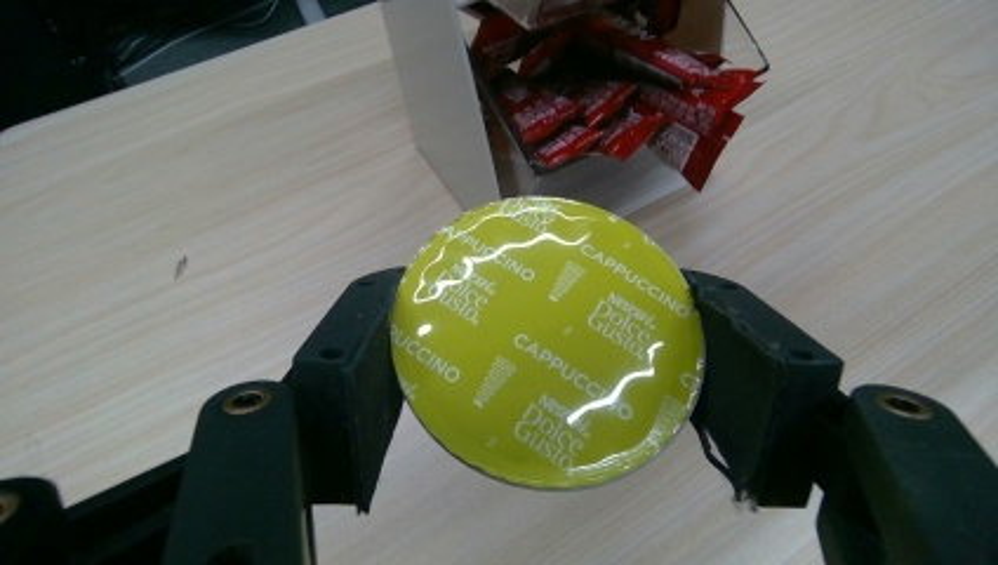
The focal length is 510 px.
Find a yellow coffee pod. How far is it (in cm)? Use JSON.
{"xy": [549, 335], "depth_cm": 8.2}
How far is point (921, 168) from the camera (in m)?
0.29
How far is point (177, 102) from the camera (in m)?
0.39
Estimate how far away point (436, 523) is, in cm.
20.1
